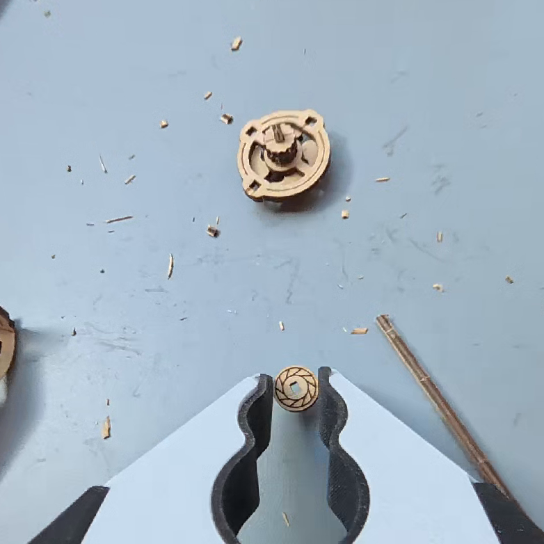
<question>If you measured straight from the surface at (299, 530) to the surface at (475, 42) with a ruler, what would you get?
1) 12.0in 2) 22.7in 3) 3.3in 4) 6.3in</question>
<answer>4</answer>
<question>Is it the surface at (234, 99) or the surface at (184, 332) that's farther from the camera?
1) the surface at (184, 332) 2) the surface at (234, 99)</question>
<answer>2</answer>
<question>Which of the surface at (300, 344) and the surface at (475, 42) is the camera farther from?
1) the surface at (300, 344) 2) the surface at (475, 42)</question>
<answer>2</answer>
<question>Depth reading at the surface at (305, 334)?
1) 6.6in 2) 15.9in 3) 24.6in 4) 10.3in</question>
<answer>1</answer>
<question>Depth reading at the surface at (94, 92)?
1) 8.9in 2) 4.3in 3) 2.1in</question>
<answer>1</answer>
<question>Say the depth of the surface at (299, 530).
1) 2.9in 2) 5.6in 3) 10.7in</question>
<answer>2</answer>
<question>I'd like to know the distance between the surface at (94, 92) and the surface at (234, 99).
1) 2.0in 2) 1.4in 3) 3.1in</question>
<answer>1</answer>
